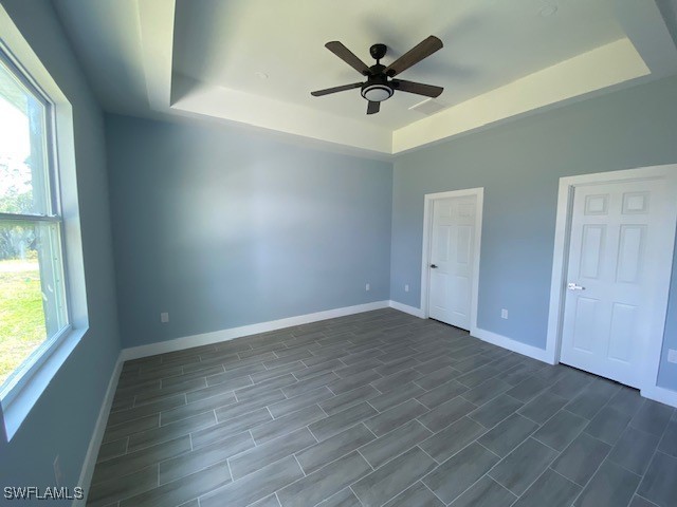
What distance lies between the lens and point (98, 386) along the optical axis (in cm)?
198

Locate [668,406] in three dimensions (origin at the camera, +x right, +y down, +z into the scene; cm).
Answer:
(282, 131, 230)

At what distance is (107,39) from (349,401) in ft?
10.5

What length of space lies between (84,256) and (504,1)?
11.1 feet

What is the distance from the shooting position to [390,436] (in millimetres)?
1933

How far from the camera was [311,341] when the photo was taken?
3555 mm

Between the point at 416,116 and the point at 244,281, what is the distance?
333 centimetres

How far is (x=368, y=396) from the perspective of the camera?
2.40 meters

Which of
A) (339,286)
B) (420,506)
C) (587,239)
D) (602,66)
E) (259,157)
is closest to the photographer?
(420,506)

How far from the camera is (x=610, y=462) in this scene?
1.75 metres

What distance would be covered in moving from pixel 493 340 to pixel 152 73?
4.57 meters

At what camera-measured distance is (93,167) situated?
2240 millimetres

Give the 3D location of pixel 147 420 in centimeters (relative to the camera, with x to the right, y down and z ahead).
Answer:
(-147, 129, 206)

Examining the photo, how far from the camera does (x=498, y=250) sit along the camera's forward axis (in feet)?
11.4

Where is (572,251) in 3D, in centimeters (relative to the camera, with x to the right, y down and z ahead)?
(251, -2, 288)

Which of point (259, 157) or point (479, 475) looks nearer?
point (479, 475)

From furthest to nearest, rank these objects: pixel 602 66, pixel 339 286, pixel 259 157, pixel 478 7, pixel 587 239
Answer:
pixel 339 286
pixel 259 157
pixel 587 239
pixel 602 66
pixel 478 7

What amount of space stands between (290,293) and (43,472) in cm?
303

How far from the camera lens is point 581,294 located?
286cm

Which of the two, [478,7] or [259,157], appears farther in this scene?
[259,157]

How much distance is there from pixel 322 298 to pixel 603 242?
348 cm

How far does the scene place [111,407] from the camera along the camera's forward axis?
2207mm

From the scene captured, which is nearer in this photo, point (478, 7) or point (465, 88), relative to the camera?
point (478, 7)
